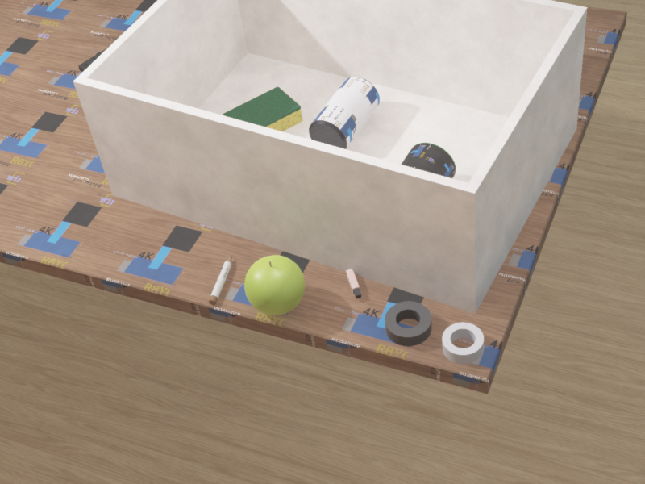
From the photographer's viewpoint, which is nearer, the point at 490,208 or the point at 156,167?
the point at 490,208

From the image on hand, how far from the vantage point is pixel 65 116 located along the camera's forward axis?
1.781m

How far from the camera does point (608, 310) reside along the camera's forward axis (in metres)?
2.441

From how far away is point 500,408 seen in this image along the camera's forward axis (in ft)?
7.510

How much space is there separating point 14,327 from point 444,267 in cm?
155.6

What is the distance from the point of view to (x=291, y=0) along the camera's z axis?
5.606ft

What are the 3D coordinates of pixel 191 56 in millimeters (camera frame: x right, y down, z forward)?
(-210, -297, 1692)

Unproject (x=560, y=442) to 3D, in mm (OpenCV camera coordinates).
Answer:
(499, 420, 2215)

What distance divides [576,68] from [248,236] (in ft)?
1.726

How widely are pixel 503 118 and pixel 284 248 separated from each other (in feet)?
1.382

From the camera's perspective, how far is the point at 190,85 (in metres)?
1.714

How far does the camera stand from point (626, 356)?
7.705 feet

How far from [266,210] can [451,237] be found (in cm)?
28.4

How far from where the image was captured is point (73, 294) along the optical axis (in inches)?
104.67

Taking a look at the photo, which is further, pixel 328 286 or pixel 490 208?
pixel 328 286

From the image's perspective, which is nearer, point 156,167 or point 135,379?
point 156,167

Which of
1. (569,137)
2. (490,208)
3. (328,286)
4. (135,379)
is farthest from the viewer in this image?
(135,379)

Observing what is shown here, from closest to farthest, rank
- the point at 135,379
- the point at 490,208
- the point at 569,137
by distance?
1. the point at 490,208
2. the point at 569,137
3. the point at 135,379

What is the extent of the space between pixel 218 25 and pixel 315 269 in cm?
49.9

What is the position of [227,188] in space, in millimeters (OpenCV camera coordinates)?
(-132, -75, 1470)

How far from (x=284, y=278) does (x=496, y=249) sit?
28.2 cm

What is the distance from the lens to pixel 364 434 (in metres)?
2.280

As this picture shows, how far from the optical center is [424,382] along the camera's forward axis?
2.357m
